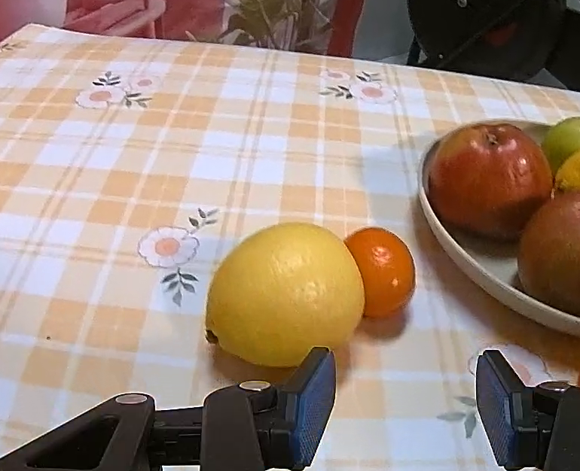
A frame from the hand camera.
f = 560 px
From the viewpoint of this photo, the small orange at (383, 271) is 239 millimeters away.
Comparing how far the loose lemon at (285, 296) and the point at (373, 326) are from the camera, the farther is the point at (373, 326).
Measured from the camera, the point at (73, 361) is 225 millimeters away.
